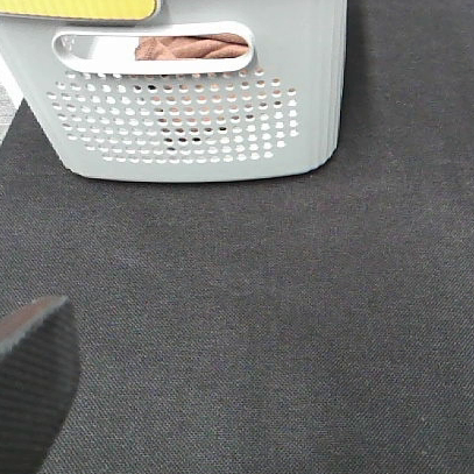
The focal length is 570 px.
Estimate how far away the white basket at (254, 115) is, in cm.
33.7
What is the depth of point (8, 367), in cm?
8.5
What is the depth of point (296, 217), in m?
0.408
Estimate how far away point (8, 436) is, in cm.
8.6
